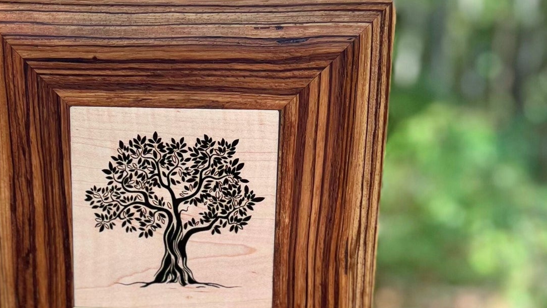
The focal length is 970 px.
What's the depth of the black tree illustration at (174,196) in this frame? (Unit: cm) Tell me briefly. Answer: Its depth is about 49.1 centimeters.
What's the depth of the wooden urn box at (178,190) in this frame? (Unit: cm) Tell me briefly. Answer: Its depth is about 49.0 centimeters.
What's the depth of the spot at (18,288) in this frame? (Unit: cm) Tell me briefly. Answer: Its depth is about 49.8 centimeters.
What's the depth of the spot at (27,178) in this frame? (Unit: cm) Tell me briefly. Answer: Its depth is about 49.0 centimeters.
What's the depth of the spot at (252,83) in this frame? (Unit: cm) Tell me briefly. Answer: Its depth is about 47.9 centimeters.
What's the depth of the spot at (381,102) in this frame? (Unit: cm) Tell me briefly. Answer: Its depth is about 47.7 centimeters.
